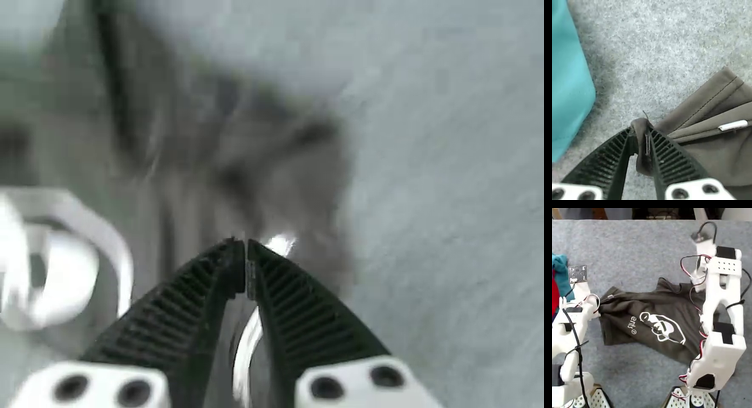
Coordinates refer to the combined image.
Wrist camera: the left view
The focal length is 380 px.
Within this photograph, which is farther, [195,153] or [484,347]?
[484,347]

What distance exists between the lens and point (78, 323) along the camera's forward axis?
0.21 metres

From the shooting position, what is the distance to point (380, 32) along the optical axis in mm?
162

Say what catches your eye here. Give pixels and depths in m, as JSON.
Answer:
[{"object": "blurred shirt", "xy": [213, 145], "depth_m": 0.180}]

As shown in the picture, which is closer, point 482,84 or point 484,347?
point 482,84

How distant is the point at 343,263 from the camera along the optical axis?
0.673 feet

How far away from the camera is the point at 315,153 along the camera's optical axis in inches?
7.14

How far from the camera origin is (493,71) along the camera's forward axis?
168 mm

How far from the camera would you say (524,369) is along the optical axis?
234 mm

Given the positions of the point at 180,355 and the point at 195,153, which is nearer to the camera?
the point at 180,355

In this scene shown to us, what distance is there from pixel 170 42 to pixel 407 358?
21.3cm

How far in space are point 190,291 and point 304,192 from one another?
0.320 ft

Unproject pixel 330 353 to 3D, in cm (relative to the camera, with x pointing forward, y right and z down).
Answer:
(8.5, 1.4, 3.4)

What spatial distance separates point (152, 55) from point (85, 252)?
104 mm

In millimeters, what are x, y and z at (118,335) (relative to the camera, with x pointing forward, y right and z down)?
(87, -34, 31)

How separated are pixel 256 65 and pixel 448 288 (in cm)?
15.5

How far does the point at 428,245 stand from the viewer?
0.20m

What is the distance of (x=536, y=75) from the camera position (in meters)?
0.17
